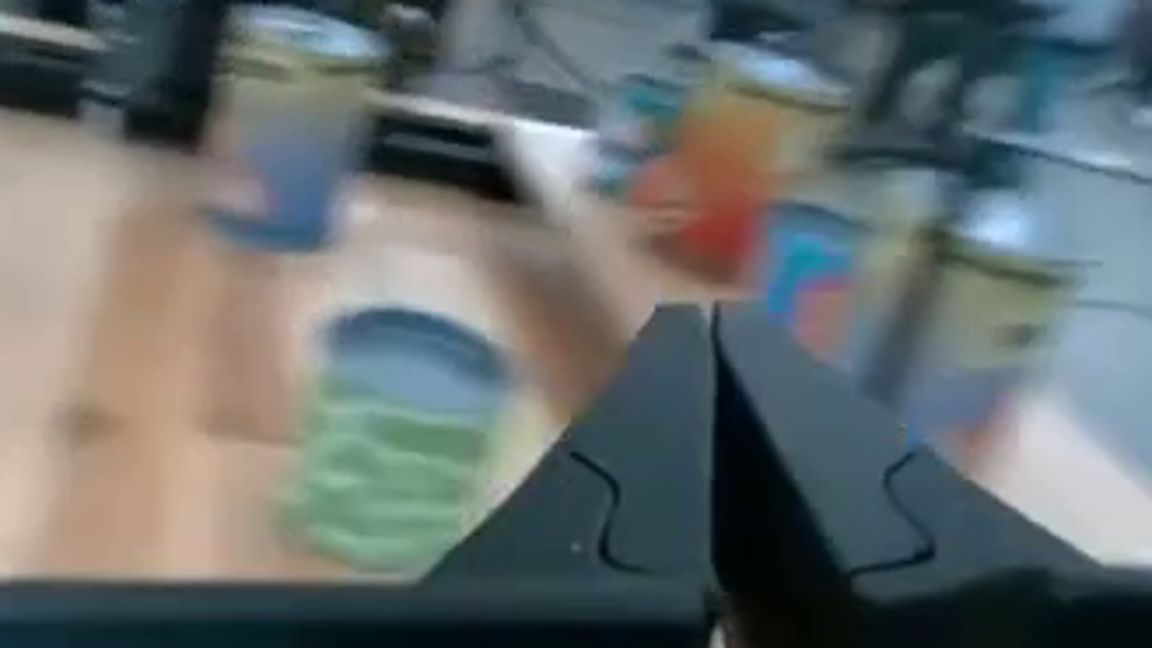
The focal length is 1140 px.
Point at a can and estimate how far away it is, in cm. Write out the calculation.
Pixel: (302, 57)
Endpoints: (256, 246), (313, 15)
Size in pixels = √((313 - 256)² + (246 - 15)²) = 238 px
Real size ≈ 11.2 cm
Distance = focal length · real size / size in pixels = 1140 · 11.2 / 238 = 53.6 cm
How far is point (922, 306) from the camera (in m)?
0.348
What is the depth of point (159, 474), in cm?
36.1
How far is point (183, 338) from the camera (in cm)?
44.5
